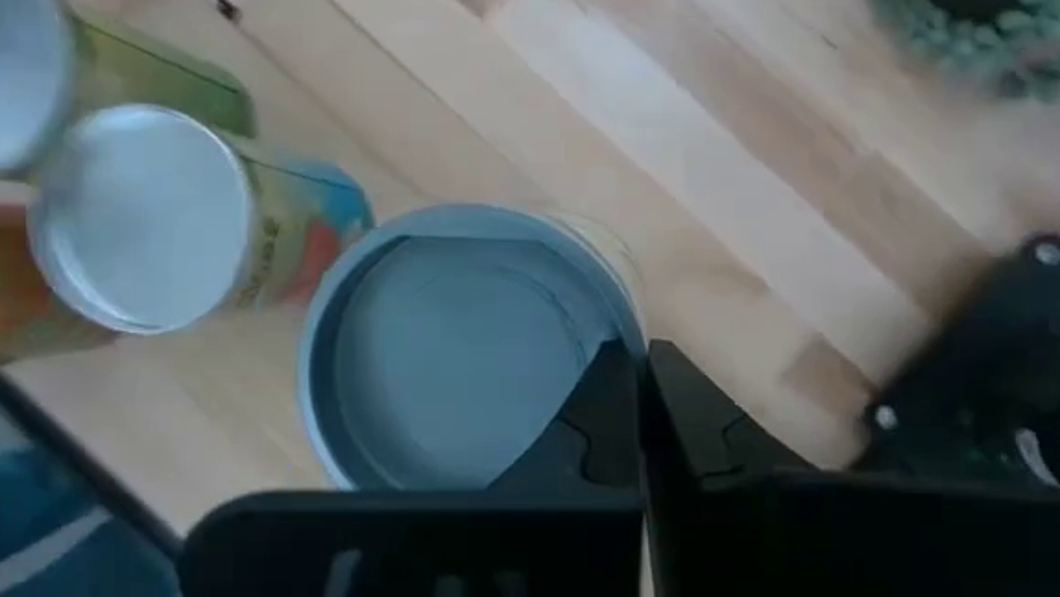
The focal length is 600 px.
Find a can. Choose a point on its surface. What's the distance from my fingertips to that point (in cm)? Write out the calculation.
Where the fingertips would meet: pixel (625, 369), depth ≈ 10.9 cm
Can: pixel (194, 226), depth ≈ 18.2 cm
Ahead = object depth − fingertip depth = 18.2 − 10.9 = 7.3 cm
Right of the fingertips ≈ -12.5 cm
Down from the fingertips ≈ -3.1 cm
Straight-line distance = √(ahead² + right² + down²) = √(7.3² + (-12.5)² + (-3.1)²) = 14.8 cm
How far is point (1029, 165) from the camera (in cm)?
29.7
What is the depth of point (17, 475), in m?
0.84
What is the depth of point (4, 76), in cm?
18.7
